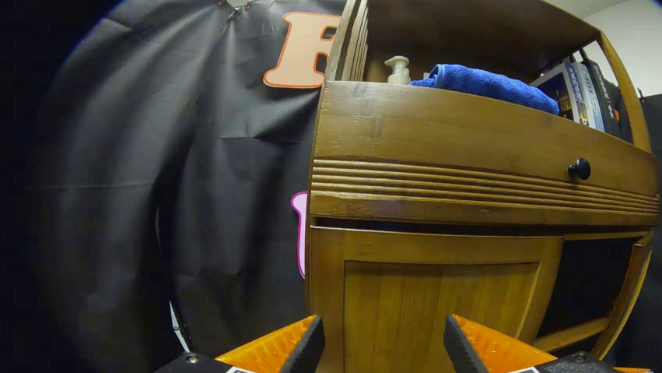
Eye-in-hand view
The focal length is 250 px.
Is pixel <371, 278> nearer to the point the photo was taken from than pixel <290, 279>?
Yes
Tell me if pixel <420, 85> is beyond 18 inches from the camera.
No
Less than 32 inches between the lens and pixel <369, 56>?
Yes
